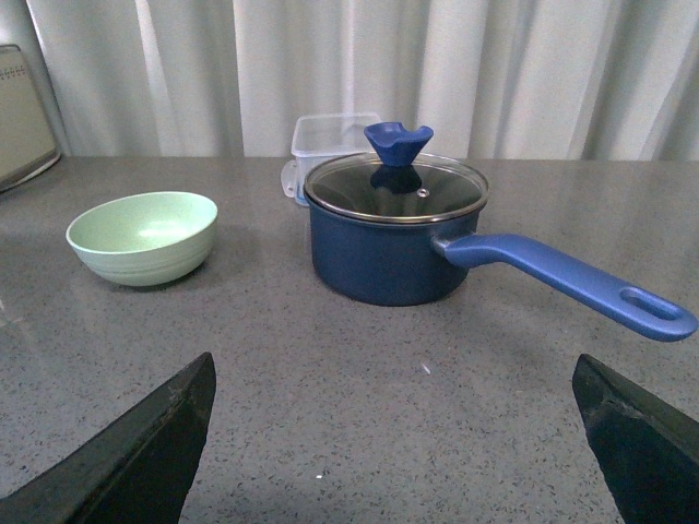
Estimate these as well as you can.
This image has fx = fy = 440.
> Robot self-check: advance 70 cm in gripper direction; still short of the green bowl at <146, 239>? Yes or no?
no
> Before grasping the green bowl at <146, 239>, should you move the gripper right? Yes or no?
no
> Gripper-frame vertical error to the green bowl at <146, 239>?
down: 14.0 cm
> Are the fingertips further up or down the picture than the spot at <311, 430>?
up
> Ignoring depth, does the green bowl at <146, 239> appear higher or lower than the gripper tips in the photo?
higher
